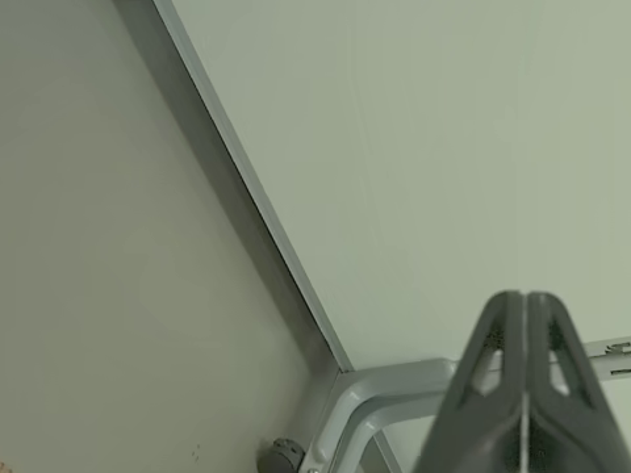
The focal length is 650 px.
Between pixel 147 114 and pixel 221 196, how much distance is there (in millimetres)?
146

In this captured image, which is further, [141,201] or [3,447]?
[141,201]

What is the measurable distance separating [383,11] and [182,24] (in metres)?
0.230

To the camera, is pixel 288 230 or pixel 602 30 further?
pixel 288 230

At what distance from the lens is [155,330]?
78.7 centimetres

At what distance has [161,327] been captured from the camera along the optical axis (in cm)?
79.5

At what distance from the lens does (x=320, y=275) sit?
0.932 metres

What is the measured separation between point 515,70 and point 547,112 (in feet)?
0.196

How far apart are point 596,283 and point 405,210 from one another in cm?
27.2

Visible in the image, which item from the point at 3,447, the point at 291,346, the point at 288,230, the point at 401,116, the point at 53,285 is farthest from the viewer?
the point at 291,346

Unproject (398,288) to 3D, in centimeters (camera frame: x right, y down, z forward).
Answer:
(11.5, 7.2, 90.5)

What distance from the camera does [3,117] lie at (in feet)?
2.237

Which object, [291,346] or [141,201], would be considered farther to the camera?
[291,346]

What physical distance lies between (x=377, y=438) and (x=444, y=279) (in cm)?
35.6

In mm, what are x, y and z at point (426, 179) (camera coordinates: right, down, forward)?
(136, -72, 802)

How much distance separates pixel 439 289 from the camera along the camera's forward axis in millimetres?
884

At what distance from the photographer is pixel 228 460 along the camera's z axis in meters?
0.843

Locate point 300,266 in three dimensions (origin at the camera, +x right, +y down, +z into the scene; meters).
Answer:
(-0.017, 0.041, 0.931)

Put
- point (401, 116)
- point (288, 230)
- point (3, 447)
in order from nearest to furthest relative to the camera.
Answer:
point (3, 447)
point (401, 116)
point (288, 230)

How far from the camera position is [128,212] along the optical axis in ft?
2.595

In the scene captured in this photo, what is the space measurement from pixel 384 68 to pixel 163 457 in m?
0.492

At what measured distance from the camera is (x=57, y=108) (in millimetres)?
736

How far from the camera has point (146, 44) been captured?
2.860 feet
